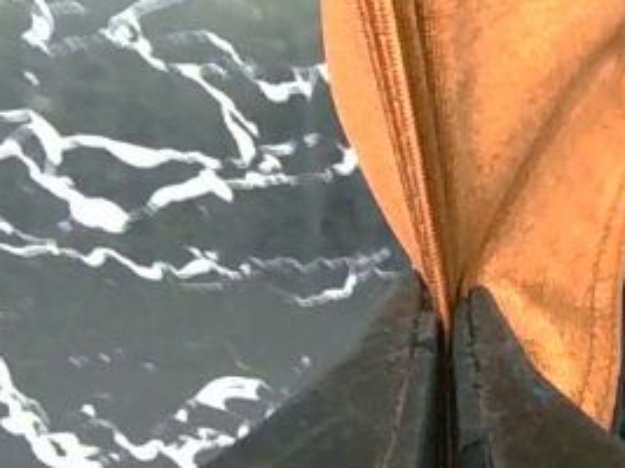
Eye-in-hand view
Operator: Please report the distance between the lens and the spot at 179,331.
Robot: Depth: 42.2 centimeters.
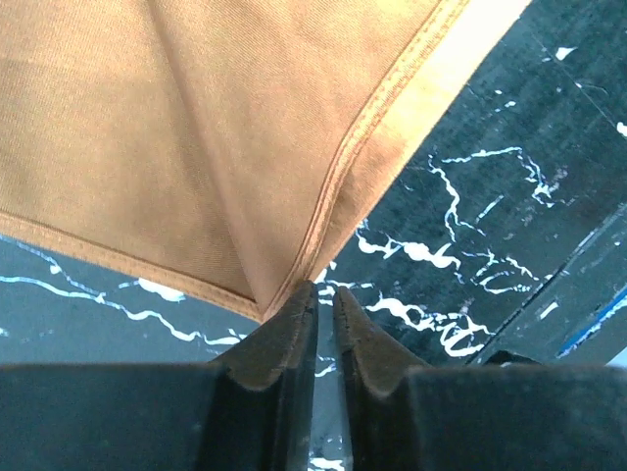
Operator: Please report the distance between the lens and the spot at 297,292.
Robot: Depth: 13.2 centimeters.
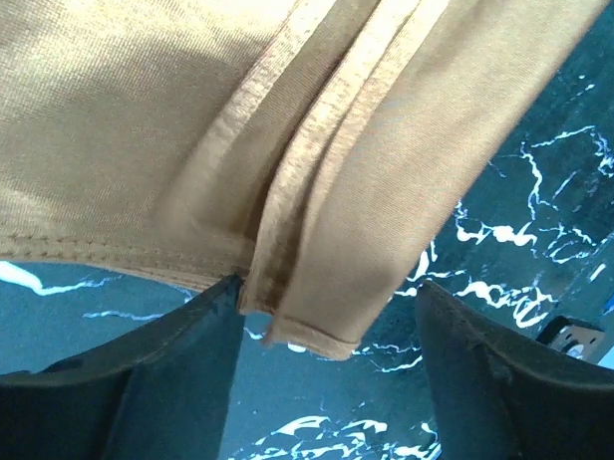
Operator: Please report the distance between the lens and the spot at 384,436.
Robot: Depth: 26.4 centimeters.
